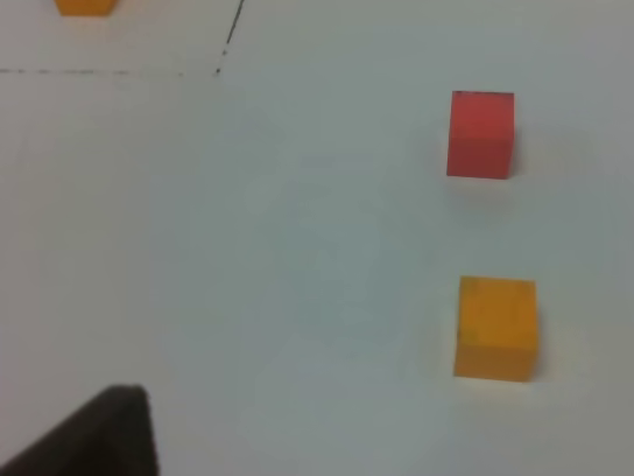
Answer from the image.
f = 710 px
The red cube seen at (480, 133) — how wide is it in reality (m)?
0.040 m

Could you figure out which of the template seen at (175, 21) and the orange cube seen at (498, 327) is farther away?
the template

